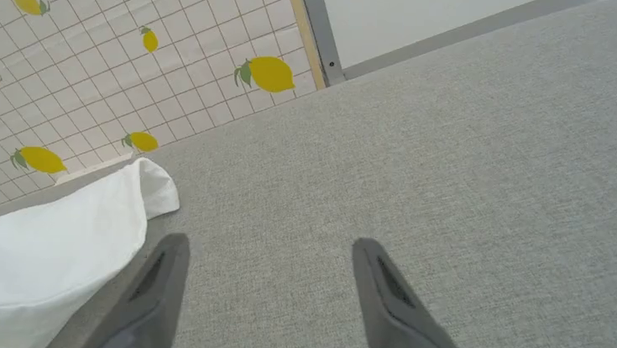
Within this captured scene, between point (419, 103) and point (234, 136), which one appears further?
point (234, 136)

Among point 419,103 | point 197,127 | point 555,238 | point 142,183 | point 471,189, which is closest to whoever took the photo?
point 555,238

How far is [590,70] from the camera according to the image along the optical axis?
0.306 meters

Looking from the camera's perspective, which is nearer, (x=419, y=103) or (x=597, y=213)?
(x=597, y=213)

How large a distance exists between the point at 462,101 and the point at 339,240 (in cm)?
14.9

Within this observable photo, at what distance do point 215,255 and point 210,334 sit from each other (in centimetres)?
5.6

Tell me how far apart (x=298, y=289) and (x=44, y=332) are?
14.8 cm

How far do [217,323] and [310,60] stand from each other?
0.743 m

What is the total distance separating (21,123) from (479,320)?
1.022m

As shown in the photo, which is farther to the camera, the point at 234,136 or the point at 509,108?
the point at 234,136

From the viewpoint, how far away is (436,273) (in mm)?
200

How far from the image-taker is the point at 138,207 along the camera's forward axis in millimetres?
265

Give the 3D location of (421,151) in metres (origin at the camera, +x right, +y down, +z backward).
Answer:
(0.071, -0.013, -0.274)

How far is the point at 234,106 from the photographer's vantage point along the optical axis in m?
0.916

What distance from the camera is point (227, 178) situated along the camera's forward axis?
0.314 m

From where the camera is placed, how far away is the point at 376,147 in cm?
29.2

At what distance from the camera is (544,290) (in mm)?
183

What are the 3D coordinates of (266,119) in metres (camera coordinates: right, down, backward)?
(-0.039, -0.049, -0.380)

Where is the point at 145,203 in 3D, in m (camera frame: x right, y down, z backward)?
(-0.120, 0.022, -0.291)

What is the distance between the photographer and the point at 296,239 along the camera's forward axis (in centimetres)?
23.9

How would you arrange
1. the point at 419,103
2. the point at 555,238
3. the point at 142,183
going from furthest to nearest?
the point at 419,103
the point at 142,183
the point at 555,238

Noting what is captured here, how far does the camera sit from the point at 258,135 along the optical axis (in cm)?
35.9

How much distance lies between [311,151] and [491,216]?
13.3 cm
